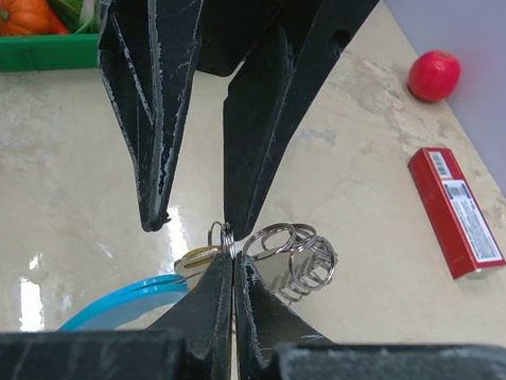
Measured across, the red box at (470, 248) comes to 62 mm.
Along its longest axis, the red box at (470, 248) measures 188 mm.
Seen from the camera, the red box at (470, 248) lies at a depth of 518 mm.
